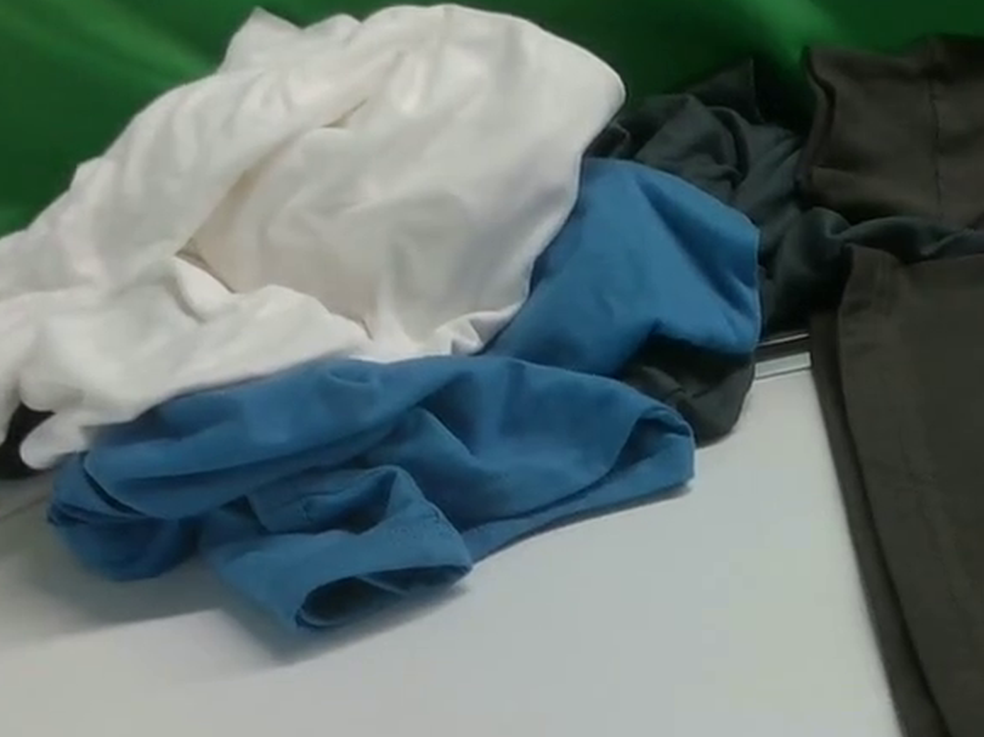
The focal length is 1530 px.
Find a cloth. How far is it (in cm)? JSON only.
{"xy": [345, 472], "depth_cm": 46.0}
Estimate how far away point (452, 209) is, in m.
0.513
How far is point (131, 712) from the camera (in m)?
0.429
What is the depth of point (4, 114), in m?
0.586
